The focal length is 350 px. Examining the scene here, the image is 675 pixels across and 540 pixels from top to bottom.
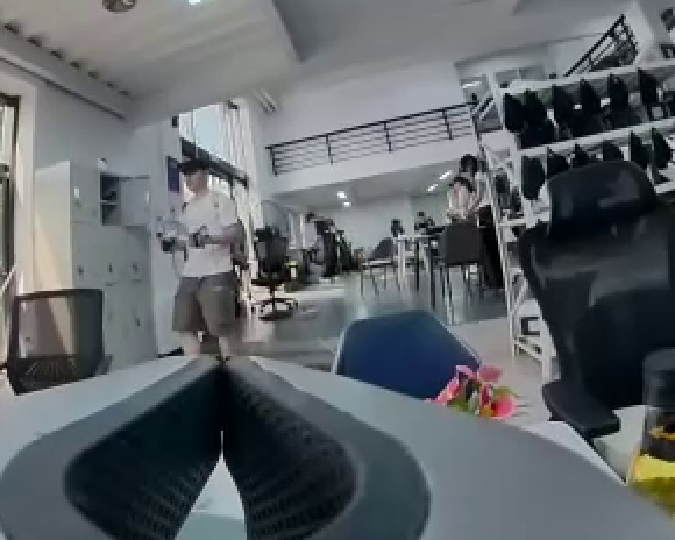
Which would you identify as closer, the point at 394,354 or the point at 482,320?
the point at 394,354

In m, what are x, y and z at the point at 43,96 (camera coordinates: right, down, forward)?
(-2.299, -1.332, 1.901)

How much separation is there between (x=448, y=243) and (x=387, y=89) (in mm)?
2186

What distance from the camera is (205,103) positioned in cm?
299.9

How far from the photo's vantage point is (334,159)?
4.54 metres

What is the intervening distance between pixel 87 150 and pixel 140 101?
92.8 centimetres

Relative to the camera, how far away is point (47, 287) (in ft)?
6.21

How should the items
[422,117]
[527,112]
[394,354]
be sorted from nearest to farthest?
[394,354] < [527,112] < [422,117]

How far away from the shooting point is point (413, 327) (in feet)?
3.79

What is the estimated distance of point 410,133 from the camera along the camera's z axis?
14.598 ft

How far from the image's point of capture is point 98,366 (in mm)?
1317

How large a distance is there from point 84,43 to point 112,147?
114.3 cm

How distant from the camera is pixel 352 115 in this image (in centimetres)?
443.8

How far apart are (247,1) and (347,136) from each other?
255.0 cm

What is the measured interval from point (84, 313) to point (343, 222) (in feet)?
13.36

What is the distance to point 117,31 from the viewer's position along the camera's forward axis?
6.267 feet

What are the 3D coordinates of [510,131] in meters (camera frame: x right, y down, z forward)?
(1.196, -0.852, 2.257)

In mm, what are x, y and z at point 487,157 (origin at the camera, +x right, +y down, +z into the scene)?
(1237, -845, 2790)

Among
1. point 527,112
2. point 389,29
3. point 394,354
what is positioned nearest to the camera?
point 394,354

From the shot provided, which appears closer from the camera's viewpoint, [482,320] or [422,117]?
[482,320]

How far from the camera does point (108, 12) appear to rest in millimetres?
1671

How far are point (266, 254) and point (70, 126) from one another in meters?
2.89

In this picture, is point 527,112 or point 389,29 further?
point 389,29
